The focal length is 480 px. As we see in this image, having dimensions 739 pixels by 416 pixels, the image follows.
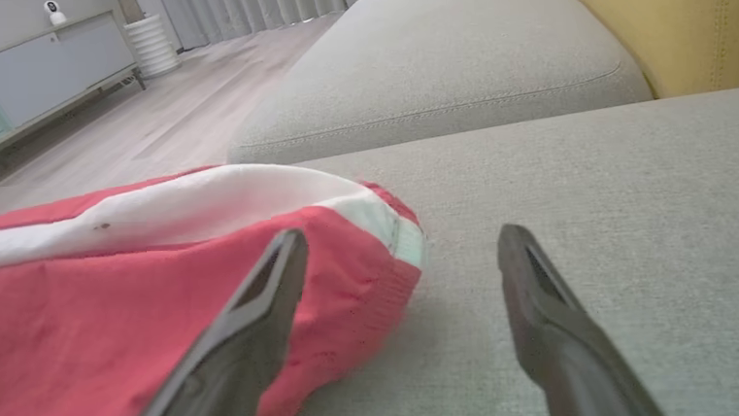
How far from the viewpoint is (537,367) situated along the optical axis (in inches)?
3.05

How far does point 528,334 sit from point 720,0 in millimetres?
494

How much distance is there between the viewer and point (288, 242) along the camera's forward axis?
0.102 metres

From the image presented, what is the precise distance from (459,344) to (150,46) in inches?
140.01

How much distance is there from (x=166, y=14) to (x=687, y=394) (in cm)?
449.0

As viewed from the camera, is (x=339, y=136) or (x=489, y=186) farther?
(x=339, y=136)

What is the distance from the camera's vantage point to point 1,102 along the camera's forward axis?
7.204 ft

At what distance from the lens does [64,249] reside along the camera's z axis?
197 millimetres

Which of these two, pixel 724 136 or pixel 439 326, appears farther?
pixel 724 136

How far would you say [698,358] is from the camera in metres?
0.160

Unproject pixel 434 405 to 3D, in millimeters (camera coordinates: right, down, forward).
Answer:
(24, 74, 177)

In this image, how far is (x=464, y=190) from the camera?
294 mm

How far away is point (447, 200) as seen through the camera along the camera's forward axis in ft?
0.948

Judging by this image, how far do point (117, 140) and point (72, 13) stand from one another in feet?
4.621

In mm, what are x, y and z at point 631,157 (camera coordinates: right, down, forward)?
(156, -30, 275)

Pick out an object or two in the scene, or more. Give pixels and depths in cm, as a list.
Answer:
- garment [66, 360]: 19.0 cm

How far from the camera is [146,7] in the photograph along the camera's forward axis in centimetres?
364.5
